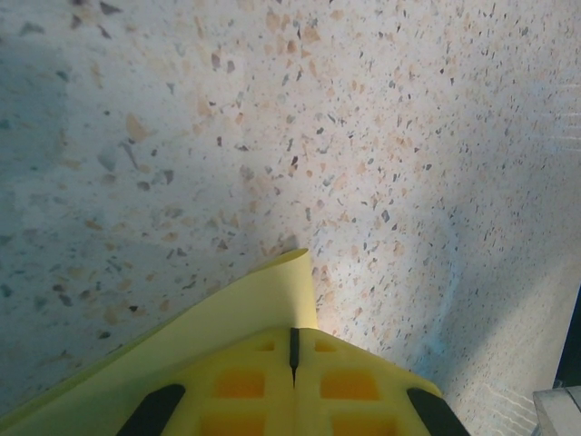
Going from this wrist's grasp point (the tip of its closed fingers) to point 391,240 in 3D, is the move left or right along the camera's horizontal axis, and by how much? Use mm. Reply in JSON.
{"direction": "right", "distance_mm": 33}

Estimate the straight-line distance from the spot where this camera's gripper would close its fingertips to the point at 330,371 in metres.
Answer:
0.02

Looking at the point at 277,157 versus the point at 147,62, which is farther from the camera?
the point at 277,157

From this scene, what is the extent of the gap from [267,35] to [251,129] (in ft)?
0.06

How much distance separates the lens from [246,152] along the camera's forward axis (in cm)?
7.4

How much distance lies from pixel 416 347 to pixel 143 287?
0.13m

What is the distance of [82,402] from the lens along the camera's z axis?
0.06 metres

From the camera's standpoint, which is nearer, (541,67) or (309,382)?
(309,382)

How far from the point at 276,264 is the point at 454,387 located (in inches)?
6.89

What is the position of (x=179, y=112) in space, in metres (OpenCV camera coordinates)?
(-0.020, -0.019, 0.063)

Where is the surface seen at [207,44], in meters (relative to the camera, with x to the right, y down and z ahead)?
(-0.015, -0.031, 0.063)

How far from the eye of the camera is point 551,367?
1.490 feet

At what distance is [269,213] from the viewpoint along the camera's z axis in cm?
8.1

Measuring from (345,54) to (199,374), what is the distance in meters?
0.08

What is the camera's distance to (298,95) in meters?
0.08

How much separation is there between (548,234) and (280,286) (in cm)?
28.6

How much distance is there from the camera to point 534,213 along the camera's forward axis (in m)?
0.24

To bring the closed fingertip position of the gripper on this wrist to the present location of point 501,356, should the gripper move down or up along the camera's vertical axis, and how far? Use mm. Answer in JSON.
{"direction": "down", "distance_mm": 70}

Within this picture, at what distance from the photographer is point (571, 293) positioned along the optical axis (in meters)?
0.44

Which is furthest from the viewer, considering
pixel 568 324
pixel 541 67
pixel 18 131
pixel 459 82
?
pixel 568 324

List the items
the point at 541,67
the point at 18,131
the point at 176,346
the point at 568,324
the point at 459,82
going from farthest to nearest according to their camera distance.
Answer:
1. the point at 568,324
2. the point at 541,67
3. the point at 459,82
4. the point at 176,346
5. the point at 18,131

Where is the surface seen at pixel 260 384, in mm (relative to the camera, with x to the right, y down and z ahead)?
(-6, 34, 71)

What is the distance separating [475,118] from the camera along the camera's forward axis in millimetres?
143

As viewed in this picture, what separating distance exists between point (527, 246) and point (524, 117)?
104 mm

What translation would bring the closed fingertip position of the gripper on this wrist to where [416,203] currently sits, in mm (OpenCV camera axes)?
(44, -39, 33)

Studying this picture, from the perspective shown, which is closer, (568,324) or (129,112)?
(129,112)

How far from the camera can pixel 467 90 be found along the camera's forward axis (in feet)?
0.44
